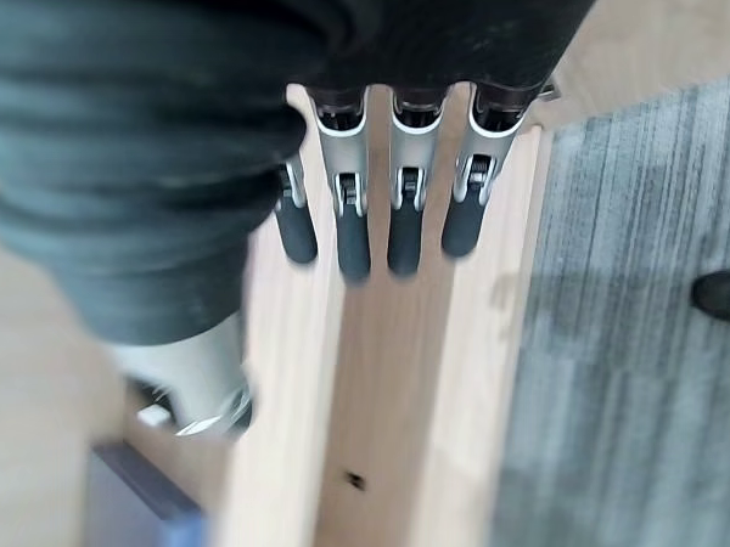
Operator: Looking at this photo, is the spot at [700, 323] or the spot at [421, 512] farther from where the picture was taken?
Robot: the spot at [421, 512]
Operator: From the camera's point of view, which is nearer: the spot at [256, 224] or the spot at [444, 379]?
Robot: the spot at [256, 224]
Operator: Tell me by how much the spot at [514, 461] is farther from the camera than the spot at [163, 500]. [cm]
Robot: approx. 24.8 cm
Operator: Using depth, how far is the spot at [163, 500] from the spot at [444, 379]? [cm]
Robot: approx. 39.6 cm
